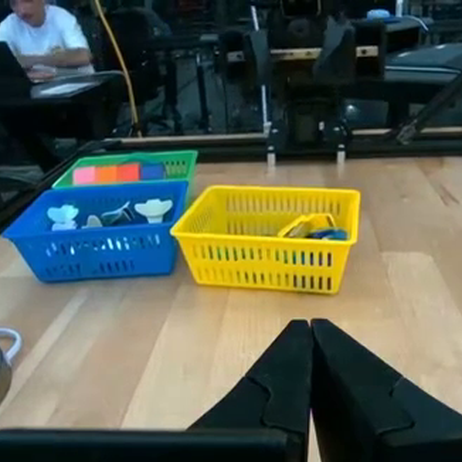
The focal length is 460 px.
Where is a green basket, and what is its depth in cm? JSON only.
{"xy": [179, 160], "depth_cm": 58.5}
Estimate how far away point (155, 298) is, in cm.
39.4
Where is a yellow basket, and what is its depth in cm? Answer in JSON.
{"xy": [233, 221], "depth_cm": 48.4}
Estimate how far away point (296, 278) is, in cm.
37.7
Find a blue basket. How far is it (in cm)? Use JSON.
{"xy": [132, 250], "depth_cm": 40.8}
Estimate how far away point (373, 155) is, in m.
0.715
